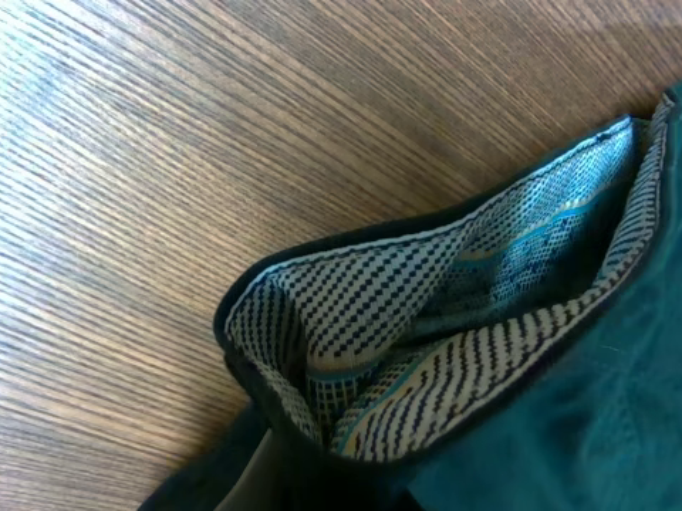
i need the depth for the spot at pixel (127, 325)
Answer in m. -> Roughly 0.140 metres from the viewpoint.
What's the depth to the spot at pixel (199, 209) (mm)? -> The spot at pixel (199, 209) sits about 135 millimetres away.
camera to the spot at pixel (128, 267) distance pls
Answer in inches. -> That's 5.3 inches.
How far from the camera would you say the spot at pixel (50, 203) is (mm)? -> About 121 millimetres from the camera.
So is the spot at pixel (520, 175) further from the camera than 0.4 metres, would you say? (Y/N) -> N
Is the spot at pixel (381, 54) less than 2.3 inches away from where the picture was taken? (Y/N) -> N
